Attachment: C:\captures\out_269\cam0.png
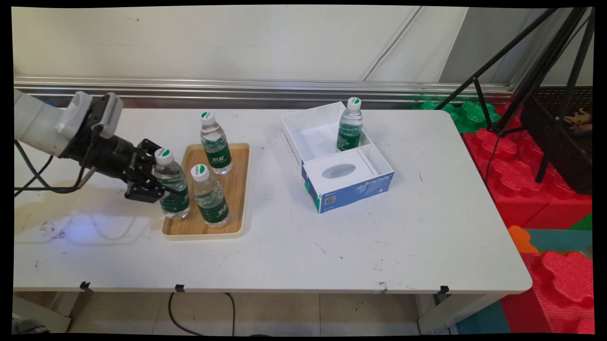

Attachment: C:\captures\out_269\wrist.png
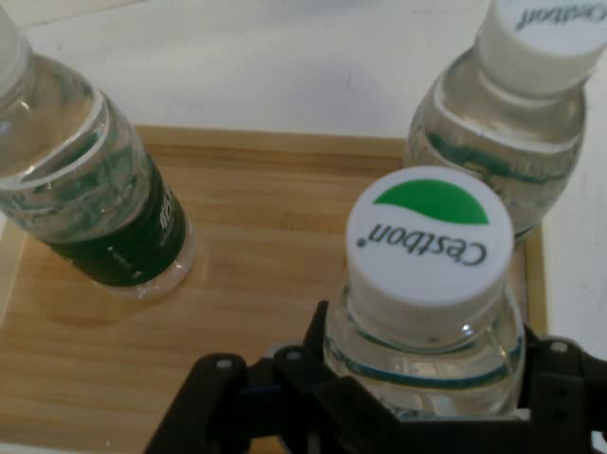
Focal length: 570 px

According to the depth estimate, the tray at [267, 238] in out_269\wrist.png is 0.330 m from the camera.
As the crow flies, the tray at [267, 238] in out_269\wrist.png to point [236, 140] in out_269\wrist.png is 0.067 m.
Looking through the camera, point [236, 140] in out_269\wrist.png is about 0.353 m away.
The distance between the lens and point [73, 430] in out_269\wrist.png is 0.299 m.
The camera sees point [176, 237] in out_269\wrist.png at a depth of 0.290 m.
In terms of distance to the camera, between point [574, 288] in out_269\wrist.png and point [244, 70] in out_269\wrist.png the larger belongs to point [244, 70] in out_269\wrist.png.
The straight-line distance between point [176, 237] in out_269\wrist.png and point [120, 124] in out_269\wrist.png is 0.084 m.
